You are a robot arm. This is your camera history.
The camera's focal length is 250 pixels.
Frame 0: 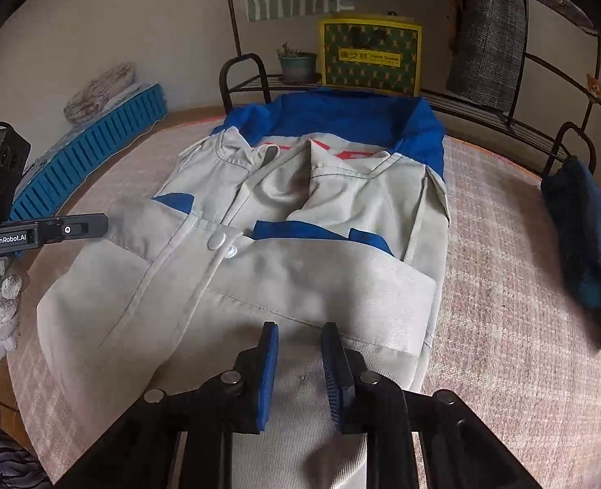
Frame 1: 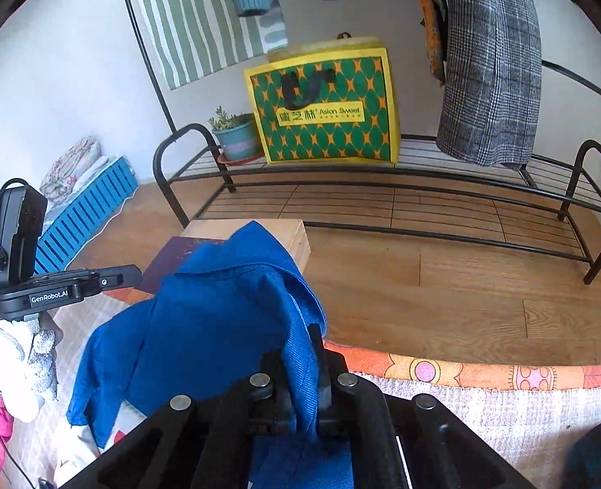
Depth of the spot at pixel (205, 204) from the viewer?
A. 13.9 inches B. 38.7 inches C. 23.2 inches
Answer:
B
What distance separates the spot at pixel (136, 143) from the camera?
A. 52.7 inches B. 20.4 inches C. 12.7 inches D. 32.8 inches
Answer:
A
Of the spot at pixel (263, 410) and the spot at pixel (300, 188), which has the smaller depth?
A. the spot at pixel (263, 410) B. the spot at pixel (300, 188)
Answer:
A
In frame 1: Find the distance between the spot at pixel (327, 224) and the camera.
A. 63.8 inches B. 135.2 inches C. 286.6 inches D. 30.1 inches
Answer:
D
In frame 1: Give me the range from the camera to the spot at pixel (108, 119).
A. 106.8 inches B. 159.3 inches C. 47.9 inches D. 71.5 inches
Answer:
C
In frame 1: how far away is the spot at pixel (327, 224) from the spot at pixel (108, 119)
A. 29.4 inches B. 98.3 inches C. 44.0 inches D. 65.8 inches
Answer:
D
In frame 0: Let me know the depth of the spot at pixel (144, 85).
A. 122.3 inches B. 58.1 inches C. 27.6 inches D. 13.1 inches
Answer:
B
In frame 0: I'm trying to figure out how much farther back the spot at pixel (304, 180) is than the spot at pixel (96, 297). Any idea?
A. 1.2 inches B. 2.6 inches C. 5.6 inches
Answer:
B
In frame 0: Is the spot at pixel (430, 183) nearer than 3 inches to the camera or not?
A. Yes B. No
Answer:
B
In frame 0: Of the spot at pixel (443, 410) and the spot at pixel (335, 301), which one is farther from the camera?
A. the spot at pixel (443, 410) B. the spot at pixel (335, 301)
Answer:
B
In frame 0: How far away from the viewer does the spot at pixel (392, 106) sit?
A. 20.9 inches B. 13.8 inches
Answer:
B
